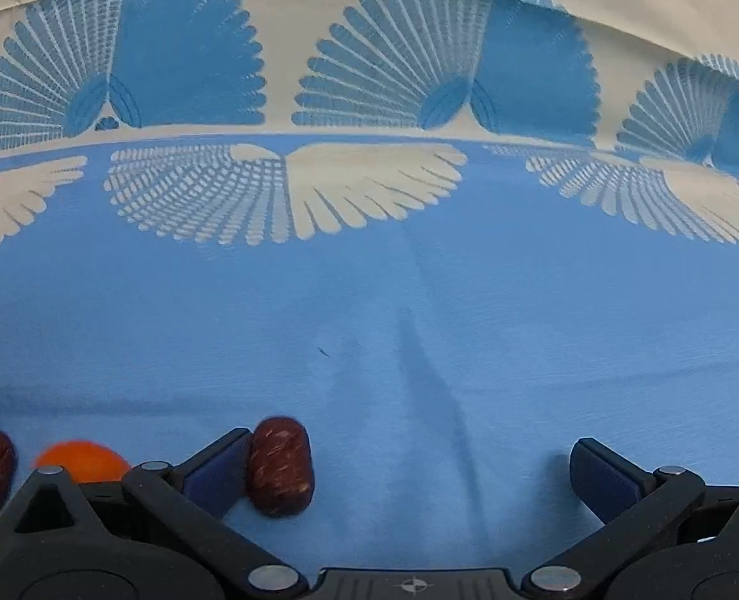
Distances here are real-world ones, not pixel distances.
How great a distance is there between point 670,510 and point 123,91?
1.394 feet

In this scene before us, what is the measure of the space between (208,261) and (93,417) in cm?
10.4

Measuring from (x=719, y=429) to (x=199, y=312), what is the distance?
225 millimetres

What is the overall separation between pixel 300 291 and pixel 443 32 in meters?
0.272

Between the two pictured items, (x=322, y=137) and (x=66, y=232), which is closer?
(x=66, y=232)

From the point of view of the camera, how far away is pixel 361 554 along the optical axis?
118 mm

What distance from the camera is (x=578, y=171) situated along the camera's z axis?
0.346 metres

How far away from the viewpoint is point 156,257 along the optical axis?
23.8 centimetres

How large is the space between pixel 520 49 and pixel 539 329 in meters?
0.290

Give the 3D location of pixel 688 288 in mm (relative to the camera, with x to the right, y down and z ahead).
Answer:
(178, -9, 226)

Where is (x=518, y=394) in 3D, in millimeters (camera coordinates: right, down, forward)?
(54, 34, 166)

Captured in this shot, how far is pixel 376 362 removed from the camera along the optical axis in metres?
0.179

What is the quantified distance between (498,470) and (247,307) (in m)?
0.124

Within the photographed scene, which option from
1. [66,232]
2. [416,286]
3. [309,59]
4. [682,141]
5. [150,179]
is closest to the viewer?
[416,286]

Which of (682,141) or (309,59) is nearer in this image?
(309,59)

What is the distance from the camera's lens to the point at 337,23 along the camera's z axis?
1.110ft

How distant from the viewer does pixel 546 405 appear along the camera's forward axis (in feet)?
0.533

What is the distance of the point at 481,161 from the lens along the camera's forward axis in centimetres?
34.6

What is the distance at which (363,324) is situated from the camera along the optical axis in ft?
0.644

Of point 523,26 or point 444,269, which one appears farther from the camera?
point 523,26

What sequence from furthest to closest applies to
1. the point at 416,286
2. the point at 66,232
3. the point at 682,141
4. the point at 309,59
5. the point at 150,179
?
the point at 682,141, the point at 309,59, the point at 150,179, the point at 66,232, the point at 416,286

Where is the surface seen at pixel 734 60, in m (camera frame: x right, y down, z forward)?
(0.393, -0.278, 0.367)

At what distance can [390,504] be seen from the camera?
0.131 meters
